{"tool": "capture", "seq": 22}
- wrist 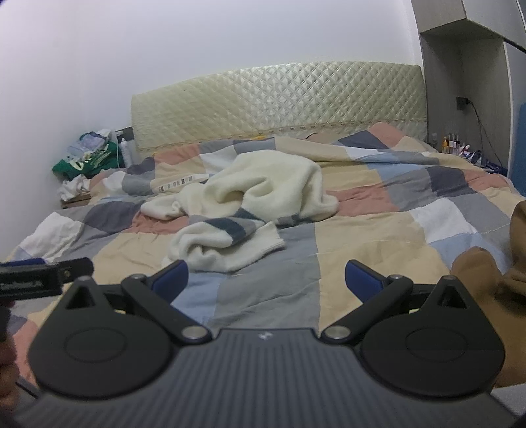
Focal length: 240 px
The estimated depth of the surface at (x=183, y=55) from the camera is 121.3 cm.
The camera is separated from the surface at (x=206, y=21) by 113.9 cm.
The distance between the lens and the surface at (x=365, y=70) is 114.0 cm.
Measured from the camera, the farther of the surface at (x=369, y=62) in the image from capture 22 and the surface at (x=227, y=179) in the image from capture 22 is the surface at (x=369, y=62) in the image from capture 22.
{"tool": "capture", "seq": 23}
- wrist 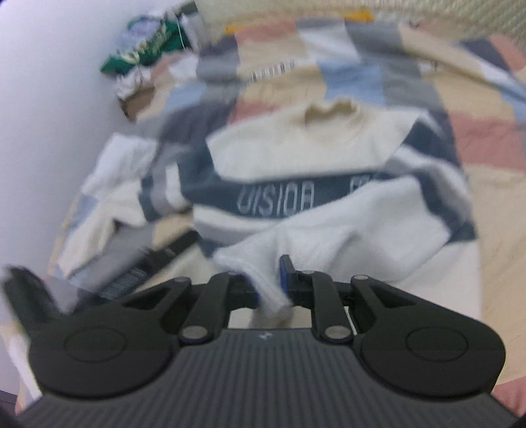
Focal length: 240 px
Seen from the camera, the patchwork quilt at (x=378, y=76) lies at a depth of 54.0 cm.
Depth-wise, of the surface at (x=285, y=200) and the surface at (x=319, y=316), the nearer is the surface at (x=319, y=316).
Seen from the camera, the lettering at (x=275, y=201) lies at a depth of 41.6 cm.
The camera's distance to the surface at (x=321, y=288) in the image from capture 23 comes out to 8.5 cm.
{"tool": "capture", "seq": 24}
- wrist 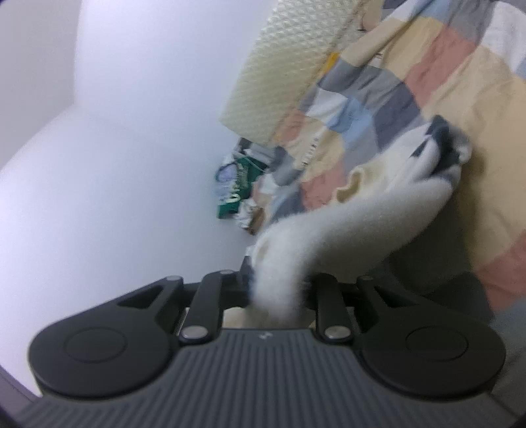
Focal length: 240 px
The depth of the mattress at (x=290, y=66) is 117.8 cm.
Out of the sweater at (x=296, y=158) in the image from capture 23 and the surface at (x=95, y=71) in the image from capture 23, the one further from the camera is the surface at (x=95, y=71) in the image from capture 23.
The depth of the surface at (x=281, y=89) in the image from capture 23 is 64.2 cm.
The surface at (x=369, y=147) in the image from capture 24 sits 64.3 cm from the camera.
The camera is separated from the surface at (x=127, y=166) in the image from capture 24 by 163.7 cm.
